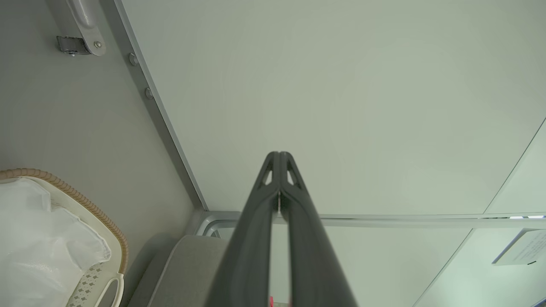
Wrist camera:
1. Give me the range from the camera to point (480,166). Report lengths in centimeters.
About 60.5 centimeters
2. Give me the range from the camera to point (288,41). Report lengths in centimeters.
About 50.3 centimeters
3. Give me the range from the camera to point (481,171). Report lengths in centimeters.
About 61.3 centimeters
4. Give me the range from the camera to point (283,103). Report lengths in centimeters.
About 59.4 centimeters
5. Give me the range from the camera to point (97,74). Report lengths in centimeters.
About 51.1 centimeters
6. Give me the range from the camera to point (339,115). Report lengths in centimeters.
About 59.0 centimeters
